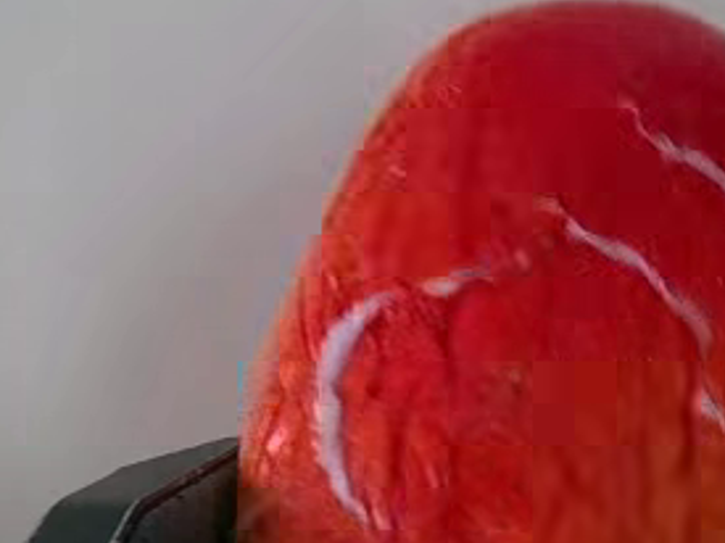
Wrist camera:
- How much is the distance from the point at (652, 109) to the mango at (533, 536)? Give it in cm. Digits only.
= 4.0
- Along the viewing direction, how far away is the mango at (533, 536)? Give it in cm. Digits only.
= 7.0
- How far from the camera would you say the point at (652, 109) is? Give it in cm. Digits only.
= 9.0
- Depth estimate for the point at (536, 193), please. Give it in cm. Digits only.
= 8.4
